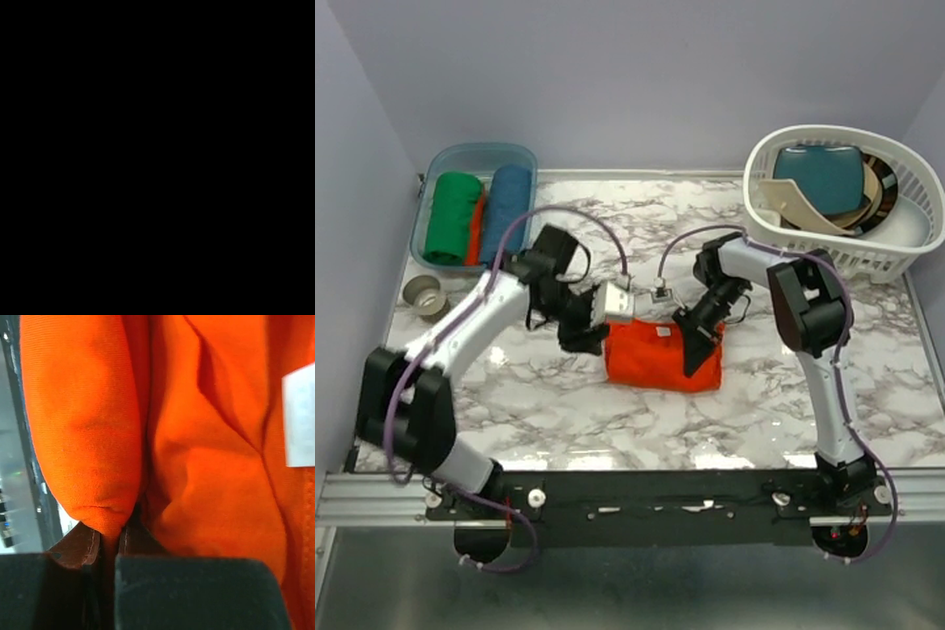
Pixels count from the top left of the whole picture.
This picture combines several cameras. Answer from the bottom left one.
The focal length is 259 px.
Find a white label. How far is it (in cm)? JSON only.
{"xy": [308, 413], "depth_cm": 6.7}
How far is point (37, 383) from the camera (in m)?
0.10
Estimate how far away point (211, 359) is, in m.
0.09
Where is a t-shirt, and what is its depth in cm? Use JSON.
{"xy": [79, 426], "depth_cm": 9.5}
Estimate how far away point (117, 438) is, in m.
0.10
